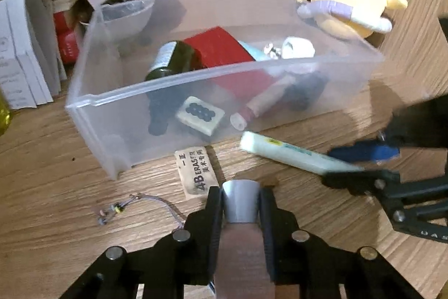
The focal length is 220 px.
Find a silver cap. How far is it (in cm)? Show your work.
Position in the image: (241, 204)
Endpoints: (241, 179), (241, 223)
Apparent size = 223 - 179 = 44 px
Physical size: about 2.3 cm
Depth = focal length * physical size / apparent size = 220 * 2.3 / 44 = 11.5 cm
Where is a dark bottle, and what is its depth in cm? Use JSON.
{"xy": [169, 62], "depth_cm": 16.8}
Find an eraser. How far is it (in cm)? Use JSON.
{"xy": [196, 173], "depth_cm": 15.2}
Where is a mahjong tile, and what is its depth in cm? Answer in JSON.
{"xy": [200, 115], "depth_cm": 14.2}
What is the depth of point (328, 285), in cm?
5.3
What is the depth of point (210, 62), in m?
0.216
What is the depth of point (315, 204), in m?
0.160
